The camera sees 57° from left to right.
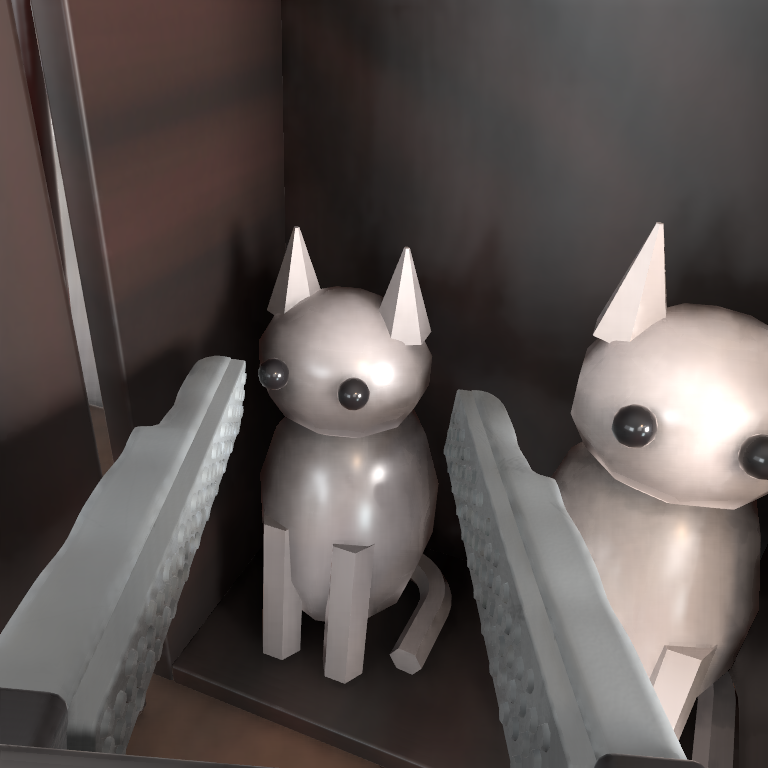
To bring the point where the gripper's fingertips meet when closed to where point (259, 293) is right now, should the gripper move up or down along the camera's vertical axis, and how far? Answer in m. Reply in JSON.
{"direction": "up", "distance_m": 0.032}

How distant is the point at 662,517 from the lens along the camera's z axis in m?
0.150

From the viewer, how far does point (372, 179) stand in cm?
19.6

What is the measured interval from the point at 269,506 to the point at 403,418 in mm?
46

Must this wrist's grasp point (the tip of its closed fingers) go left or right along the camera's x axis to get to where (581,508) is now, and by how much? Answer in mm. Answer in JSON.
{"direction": "right", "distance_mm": 53}

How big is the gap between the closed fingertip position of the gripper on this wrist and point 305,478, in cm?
2.6

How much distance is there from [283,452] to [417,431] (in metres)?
0.037

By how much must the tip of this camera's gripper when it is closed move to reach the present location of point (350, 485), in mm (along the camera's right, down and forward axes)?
(0, 20, 11)

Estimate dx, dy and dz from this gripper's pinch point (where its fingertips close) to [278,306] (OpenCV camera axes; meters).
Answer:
(-0.017, -0.024, 0.005)

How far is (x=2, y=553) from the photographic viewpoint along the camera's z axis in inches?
5.49

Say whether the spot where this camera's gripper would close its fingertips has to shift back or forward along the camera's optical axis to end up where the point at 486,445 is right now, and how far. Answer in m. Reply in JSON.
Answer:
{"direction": "back", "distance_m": 0.026}

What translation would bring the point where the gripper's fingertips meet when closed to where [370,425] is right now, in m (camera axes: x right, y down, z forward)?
(0.005, 0.005, 0.000)

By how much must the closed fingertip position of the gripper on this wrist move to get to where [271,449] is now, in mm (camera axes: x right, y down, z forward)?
(-23, 13, 29)

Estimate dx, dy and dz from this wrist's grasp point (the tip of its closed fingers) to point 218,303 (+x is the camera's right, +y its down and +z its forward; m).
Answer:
(-0.035, -0.026, 0.019)

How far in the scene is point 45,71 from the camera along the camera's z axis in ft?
0.414

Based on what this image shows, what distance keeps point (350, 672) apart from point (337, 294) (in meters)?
0.108

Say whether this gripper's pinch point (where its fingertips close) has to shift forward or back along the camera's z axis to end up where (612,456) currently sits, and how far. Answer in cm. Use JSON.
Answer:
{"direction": "back", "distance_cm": 2.6}

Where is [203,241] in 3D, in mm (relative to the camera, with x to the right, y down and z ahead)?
(-44, -35, 173)

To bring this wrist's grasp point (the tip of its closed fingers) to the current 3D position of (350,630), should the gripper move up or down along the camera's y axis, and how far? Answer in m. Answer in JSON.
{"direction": "down", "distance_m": 0.062}

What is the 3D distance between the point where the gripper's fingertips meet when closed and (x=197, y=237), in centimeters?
5.4
